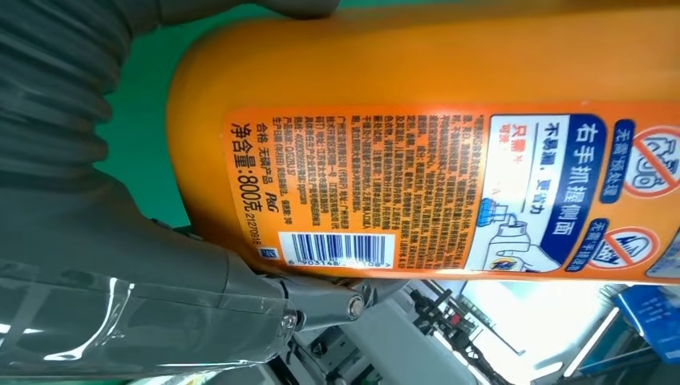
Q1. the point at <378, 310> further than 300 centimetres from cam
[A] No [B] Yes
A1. [A]

